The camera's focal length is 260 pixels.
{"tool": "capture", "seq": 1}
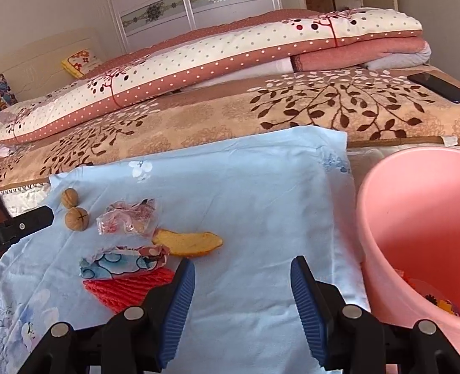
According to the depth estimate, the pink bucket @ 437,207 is 24.5 centimetres from the camera.
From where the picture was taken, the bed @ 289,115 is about 42.2 centimetres away.
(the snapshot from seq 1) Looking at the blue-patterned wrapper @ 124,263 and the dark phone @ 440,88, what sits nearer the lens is the blue-patterned wrapper.
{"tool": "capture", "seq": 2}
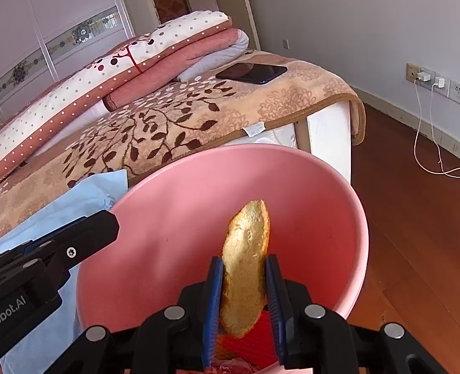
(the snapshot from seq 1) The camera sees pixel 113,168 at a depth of 41.3 centimetres.
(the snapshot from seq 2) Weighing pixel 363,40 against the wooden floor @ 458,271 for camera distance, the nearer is the wooden floor @ 458,271.
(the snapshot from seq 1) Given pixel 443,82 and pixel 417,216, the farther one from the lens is pixel 443,82.
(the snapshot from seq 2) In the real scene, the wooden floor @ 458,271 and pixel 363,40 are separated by 119.6 centimetres, point to point.
